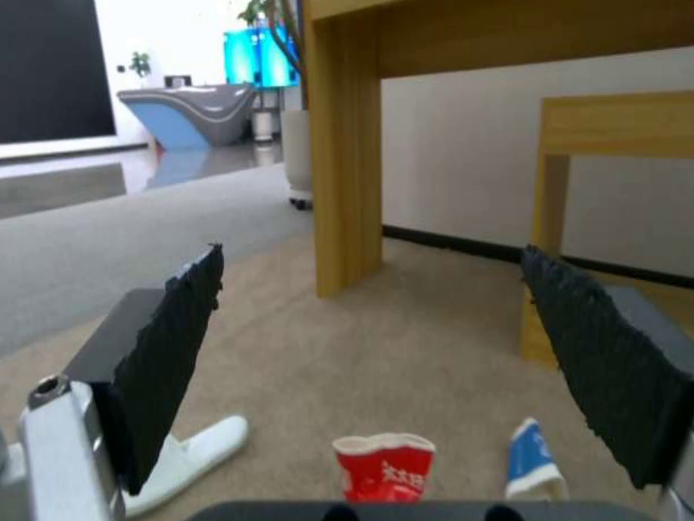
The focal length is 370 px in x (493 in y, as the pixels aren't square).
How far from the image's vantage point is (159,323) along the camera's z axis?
0.276 ft

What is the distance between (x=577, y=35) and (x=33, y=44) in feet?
23.173

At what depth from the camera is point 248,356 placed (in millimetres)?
1012

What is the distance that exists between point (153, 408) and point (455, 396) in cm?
83.7

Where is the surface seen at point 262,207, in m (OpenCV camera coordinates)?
(-0.583, -0.276, 2.562)

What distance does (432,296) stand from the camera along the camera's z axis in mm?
1265

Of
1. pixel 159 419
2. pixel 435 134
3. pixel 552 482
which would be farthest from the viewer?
pixel 435 134

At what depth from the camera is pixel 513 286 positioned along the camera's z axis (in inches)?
50.73

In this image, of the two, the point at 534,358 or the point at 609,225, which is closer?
the point at 534,358

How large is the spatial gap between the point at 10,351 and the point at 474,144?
1668mm

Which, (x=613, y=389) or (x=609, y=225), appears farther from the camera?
(x=609, y=225)

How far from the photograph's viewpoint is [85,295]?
1411 mm

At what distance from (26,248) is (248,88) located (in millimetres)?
5529

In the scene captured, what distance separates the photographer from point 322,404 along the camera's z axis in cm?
83.5

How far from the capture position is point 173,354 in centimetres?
8.9

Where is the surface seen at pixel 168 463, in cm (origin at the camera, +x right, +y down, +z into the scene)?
(-32.6, 27.9, 67.1)

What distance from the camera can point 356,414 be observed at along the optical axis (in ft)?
2.648

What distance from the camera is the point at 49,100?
5578 mm

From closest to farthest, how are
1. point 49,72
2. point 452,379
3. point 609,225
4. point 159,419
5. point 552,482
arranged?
point 159,419 → point 552,482 → point 452,379 → point 609,225 → point 49,72

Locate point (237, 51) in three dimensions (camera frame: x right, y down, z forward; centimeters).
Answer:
(-209.6, -301.2, 706.5)

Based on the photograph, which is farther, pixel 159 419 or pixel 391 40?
pixel 391 40

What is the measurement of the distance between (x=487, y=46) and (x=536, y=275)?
1.222 m

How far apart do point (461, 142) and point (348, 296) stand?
691 millimetres
